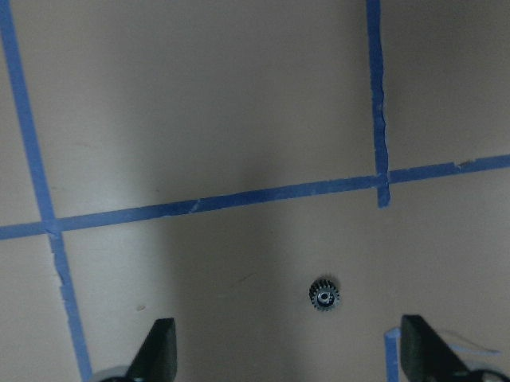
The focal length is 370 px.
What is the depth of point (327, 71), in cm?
25.9
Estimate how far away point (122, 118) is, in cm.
25.7
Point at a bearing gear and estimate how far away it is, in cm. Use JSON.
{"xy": [324, 294], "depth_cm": 28.7}
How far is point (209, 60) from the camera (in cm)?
25.3
